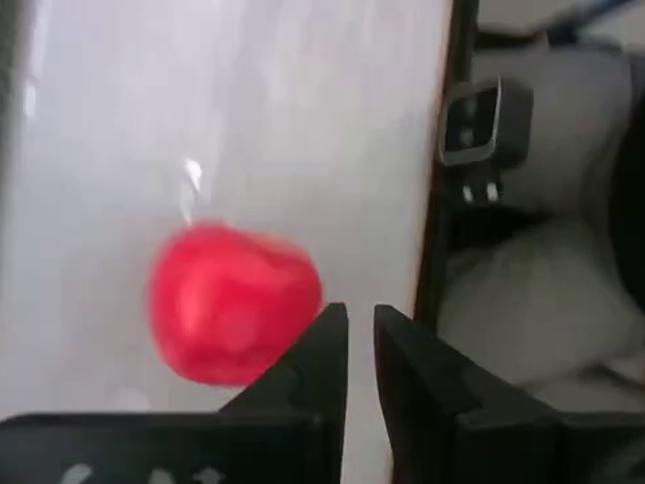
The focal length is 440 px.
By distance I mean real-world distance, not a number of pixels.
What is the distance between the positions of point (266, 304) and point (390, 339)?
9.4 centimetres

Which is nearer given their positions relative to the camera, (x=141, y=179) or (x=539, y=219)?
(x=141, y=179)

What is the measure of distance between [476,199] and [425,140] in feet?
0.162

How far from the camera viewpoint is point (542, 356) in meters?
0.636

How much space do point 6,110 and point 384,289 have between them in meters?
0.217

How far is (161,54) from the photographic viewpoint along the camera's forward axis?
0.219 meters

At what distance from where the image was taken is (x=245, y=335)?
0.170 metres

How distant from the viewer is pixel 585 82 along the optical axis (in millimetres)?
582

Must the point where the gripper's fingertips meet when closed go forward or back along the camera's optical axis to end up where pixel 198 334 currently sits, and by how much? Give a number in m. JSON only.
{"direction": "forward", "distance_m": 0.057}

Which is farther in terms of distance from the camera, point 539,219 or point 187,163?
point 539,219

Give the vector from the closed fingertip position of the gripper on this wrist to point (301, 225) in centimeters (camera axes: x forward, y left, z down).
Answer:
(14.0, 2.2, -3.0)

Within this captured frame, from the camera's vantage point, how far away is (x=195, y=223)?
228 millimetres

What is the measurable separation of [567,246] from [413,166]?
46.4cm

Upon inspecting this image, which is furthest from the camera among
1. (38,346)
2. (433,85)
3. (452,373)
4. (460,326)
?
(460,326)

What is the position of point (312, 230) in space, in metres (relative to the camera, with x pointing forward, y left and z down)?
(0.252, 0.006, -0.007)

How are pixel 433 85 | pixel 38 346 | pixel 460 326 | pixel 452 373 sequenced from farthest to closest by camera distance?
pixel 460 326, pixel 433 85, pixel 38 346, pixel 452 373

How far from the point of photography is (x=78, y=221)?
207 millimetres

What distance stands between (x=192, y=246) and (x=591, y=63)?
2.099ft

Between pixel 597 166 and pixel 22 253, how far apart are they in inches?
25.65

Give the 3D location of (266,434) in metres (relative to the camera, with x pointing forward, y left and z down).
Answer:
(0.034, 0.004, 0.015)

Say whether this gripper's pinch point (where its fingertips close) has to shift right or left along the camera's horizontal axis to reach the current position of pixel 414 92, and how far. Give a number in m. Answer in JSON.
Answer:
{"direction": "right", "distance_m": 0.048}

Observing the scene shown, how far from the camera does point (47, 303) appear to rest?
0.204 m

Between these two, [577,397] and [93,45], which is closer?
[93,45]

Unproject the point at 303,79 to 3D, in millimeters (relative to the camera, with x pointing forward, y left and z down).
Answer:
(247, 11, -92)

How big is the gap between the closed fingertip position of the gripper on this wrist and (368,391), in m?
0.178

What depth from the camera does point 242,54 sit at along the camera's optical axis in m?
0.234

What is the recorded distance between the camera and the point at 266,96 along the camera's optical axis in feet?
0.786
